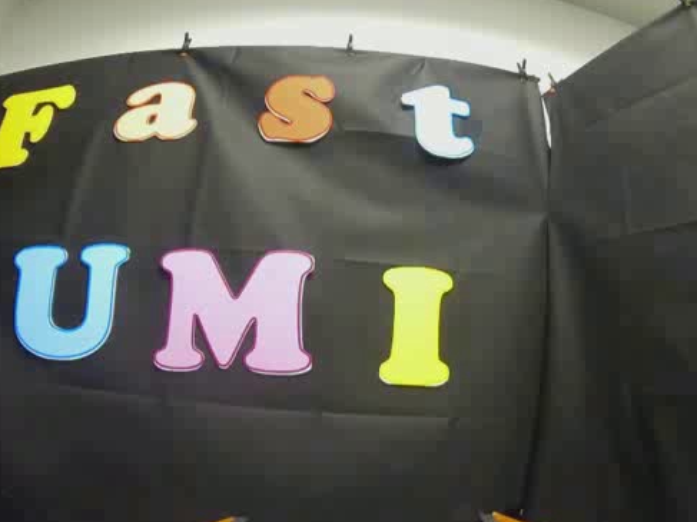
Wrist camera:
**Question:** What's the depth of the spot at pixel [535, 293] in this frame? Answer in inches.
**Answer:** Around 41.0 in

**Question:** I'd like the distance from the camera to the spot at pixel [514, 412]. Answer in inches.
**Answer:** Around 38.2 in

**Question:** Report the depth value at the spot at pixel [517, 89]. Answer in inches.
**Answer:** Around 48.2 in

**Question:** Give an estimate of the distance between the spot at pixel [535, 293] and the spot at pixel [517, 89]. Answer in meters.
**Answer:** Around 0.713 m

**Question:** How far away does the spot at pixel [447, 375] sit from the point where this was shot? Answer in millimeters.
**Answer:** Around 991 mm

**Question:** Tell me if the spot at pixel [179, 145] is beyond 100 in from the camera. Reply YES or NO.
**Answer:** NO

